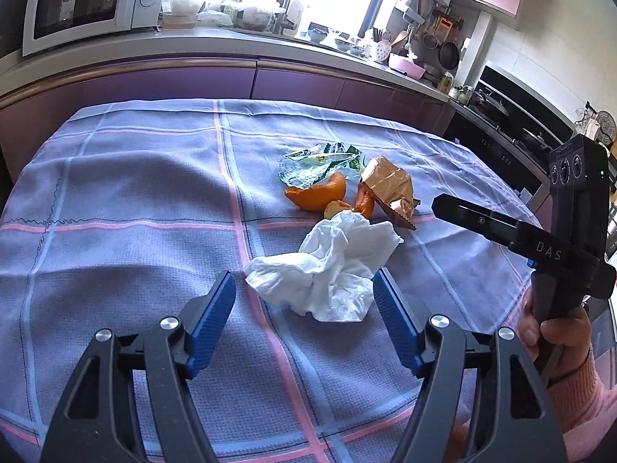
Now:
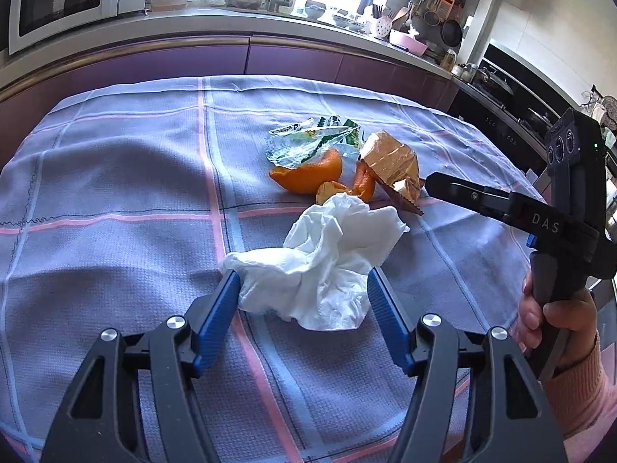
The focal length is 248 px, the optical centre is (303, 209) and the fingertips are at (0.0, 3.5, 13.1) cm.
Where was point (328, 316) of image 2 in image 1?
[338, 310]
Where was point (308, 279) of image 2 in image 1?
[319, 281]
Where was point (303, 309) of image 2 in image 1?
[316, 304]
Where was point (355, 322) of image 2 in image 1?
[359, 316]
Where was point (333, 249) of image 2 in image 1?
[340, 256]
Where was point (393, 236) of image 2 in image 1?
[389, 247]
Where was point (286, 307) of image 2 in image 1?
[302, 302]
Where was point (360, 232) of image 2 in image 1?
[362, 243]
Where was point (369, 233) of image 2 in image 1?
[370, 244]
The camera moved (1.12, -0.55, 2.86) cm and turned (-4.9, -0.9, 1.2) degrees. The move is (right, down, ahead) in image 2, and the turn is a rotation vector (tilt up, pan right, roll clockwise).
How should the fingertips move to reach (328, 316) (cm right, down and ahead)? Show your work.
Same point in image 1: (338, 310)
Lens distortion: small
With the camera's turn undone = (338, 310) rotated by (4.9, 0.9, -1.2) degrees = (343, 285)
Disparity in y = 285 - 316 = -31 px
Pixels from centre = 285 - 209 = 76 px
Depth = (focal length · move down - pixels from centre · move ahead) / disparity = (248 · (-0.55) - 76 · 2.86) / (-31) = (-136.4 - 217.36) / (-31) = -353.76 / (-31) = 11.4 cm
Right of the camera ≈ 1.2 cm
Down from the camera ≈ 5.3 cm
From the fingertips = (right, down, depth) - fingertips = (1.2, 5.3, 11.4) - (0.0, 3.5, 13.1) = (1.2, 1.8, -1.7) cm
Would closing now pinch that exact spot? maybe
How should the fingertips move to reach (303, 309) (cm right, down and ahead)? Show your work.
Same point in image 1: (316, 304)
Lens distortion: small
With the camera's turn undone = (316, 304) rotated by (4.9, 0.9, -1.2) degrees = (321, 280)
Disparity in y = 280 - 309 = -29 px
Pixels from centre = 280 - 209 = 71 px
Depth = (focal length · move down - pixels from centre · move ahead) / disparity = (248 · (-0.55) - 71 · 2.86) / (-29) = (-136.4 - 203.06) / (-29) = -339.46 / (-29) = 11.7 cm
Right of the camera ≈ 0.0 cm
Down from the camera ≈ 5.0 cm
From the fingertips = (right, down, depth) - fingertips = (0.0, 5.0, 11.7) - (0.0, 3.5, 13.1) = (0.0, 1.5, -1.4) cm
Would closing now pinch that exact spot? maybe
